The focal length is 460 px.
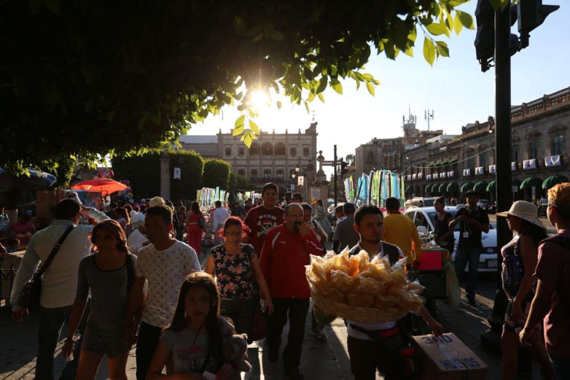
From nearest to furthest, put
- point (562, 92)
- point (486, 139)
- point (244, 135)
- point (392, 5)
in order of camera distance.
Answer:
point (392, 5), point (244, 135), point (562, 92), point (486, 139)

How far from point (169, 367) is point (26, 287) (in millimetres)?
1976

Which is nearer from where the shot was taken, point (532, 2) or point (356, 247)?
point (356, 247)

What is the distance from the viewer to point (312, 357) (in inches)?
211

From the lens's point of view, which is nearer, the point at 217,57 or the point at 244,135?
the point at 217,57

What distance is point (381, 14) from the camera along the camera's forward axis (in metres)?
2.38

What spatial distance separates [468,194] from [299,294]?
4.49 metres

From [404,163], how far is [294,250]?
7114 cm

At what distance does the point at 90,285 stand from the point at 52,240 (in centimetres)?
81

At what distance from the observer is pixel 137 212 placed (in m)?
11.2

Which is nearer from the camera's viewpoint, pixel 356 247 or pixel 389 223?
pixel 356 247

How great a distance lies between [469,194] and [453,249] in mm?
1368

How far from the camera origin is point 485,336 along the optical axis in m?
5.38

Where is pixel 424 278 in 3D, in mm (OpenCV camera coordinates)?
(2041, 1300, 6676)

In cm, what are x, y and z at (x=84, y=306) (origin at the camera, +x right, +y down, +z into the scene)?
(-166, 96, 377)

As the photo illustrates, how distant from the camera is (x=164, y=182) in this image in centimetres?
2530

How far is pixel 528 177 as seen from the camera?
137ft

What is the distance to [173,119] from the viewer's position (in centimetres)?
477

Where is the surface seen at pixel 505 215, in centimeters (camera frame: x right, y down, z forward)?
(210, 24, 436)

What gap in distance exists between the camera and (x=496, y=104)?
5355mm

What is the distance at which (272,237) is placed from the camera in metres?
5.04

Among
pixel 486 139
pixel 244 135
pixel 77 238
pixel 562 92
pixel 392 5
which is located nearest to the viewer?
pixel 392 5

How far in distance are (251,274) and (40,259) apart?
2000mm
